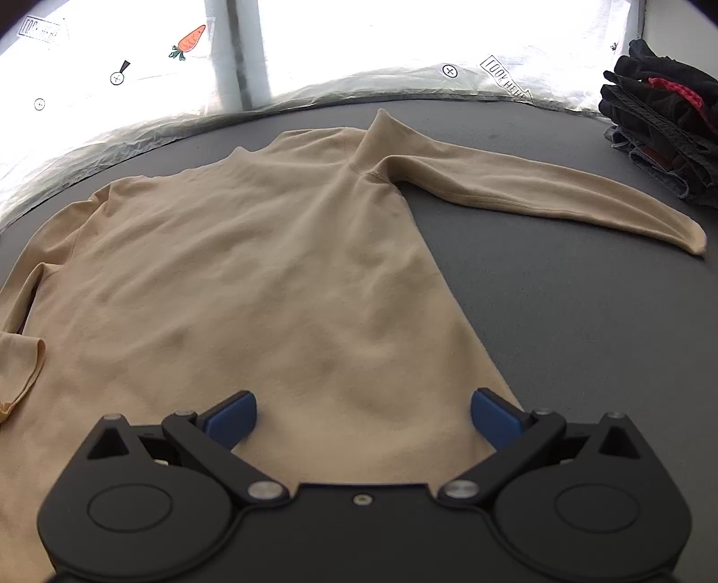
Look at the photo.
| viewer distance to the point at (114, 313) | 196 millimetres. |
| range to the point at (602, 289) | 203 millimetres. |
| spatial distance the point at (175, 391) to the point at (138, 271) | 126 millimetres. |
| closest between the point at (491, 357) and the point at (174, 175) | The point at (491, 357). |
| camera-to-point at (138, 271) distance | 224 millimetres. |
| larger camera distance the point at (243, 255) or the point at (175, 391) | The point at (243, 255). |
